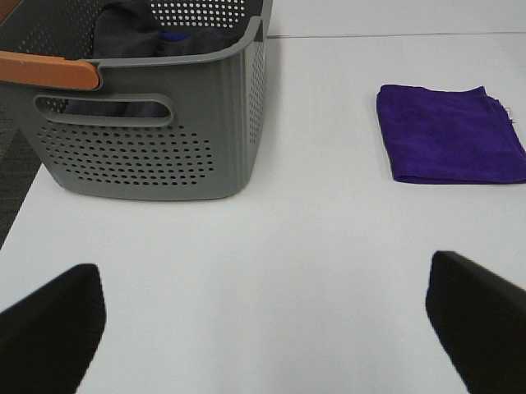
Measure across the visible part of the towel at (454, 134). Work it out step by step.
True span ≈ 15.4 cm
Opposite edges: (382, 134), (516, 134)
Apparent span = 516 − 382 = 134 px
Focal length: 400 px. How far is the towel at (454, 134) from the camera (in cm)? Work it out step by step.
Distance = focal length × true span / apparent span = 400 × 15.4 / 134 = 46.0 cm
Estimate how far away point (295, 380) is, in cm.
31.3
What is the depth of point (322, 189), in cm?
43.5
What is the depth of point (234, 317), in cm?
34.5
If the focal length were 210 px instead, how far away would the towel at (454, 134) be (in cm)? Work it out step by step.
Distance = focal length × true span / apparent span = 210 × 15.4 / 134 = 24.1 cm
